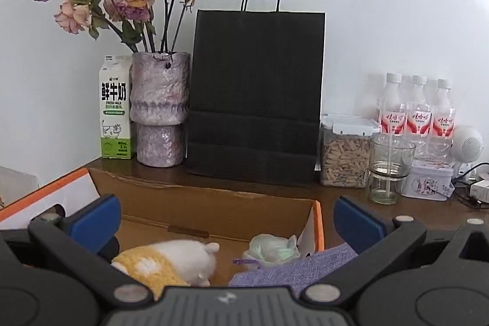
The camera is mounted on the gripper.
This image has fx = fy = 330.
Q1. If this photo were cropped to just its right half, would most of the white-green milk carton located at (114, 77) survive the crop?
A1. no

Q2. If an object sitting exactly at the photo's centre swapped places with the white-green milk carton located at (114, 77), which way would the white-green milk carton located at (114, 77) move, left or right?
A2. right

